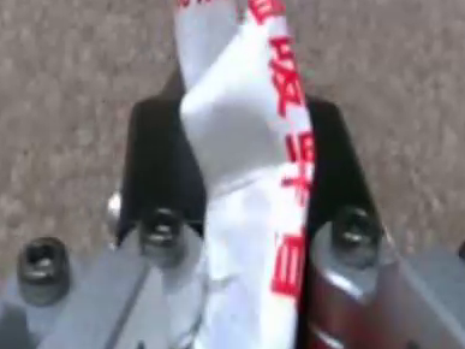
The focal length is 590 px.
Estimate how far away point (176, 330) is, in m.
0.096
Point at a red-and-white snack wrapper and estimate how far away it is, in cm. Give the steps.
Pixel: (244, 102)
Edges: (181, 119), (310, 125)
Size in pixels = √((310 - 181)² + (125 - 119)²) = 129 px
True size ≈ 2.4 cm
Depth = focal length × true size / size in pixels = 590 × 2.4 / 129 = 11.0 cm
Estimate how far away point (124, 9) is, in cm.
19.0
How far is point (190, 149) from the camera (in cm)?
11.5
